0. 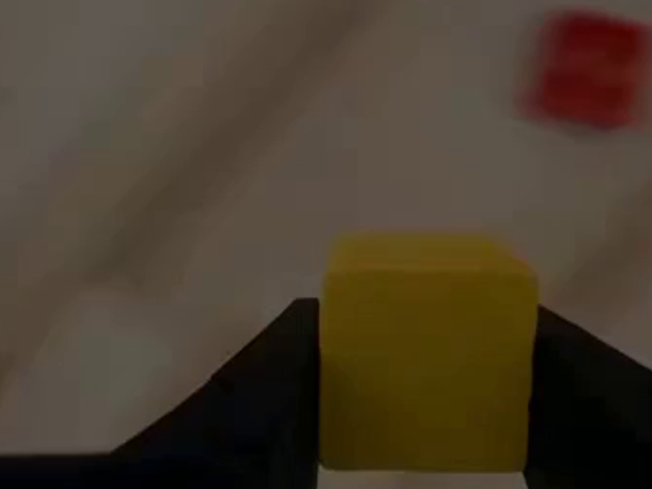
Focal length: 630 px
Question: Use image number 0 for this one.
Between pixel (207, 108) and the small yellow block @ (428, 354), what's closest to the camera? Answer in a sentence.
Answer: In the comparison between pixel (207, 108) and the small yellow block @ (428, 354), the closer to the camera is the small yellow block @ (428, 354).

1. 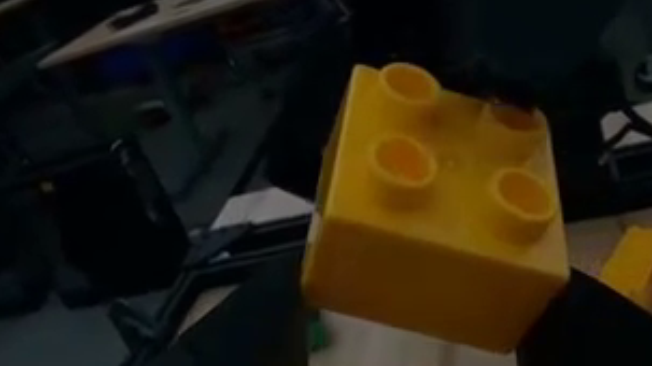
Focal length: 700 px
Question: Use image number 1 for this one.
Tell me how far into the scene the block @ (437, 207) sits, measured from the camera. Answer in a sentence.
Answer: The distance between the lens and the block @ (437, 207) is 9 cm.

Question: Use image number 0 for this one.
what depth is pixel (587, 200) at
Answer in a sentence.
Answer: From where the picture was taken, pixel (587, 200) is about 21 cm away.

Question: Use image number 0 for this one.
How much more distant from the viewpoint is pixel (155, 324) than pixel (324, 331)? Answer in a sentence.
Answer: Subtracting the depth of pixel (324, 331) from that of pixel (155, 324) gives 15 cm.

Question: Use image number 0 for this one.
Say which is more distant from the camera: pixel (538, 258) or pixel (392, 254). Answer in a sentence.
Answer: For pixel (538, 258) versus pixel (392, 254), the deeper object is pixel (538, 258).

